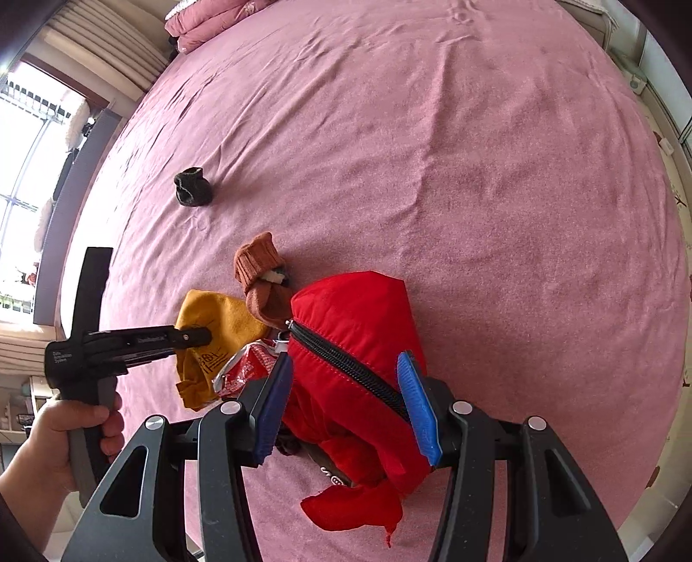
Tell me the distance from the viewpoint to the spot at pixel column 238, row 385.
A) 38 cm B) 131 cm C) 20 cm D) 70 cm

C) 20 cm

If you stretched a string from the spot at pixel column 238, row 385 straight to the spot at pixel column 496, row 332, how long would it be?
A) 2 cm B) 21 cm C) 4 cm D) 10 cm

B) 21 cm

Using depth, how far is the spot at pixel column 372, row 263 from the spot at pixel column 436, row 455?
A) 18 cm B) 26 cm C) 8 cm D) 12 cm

A) 18 cm

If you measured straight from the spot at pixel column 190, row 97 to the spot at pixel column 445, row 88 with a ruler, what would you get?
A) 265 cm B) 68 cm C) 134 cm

B) 68 cm

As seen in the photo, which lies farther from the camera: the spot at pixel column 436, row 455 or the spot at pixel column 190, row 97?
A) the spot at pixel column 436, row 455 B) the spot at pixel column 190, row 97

B) the spot at pixel column 190, row 97

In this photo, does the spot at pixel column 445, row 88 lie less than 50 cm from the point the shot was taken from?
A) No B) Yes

B) Yes

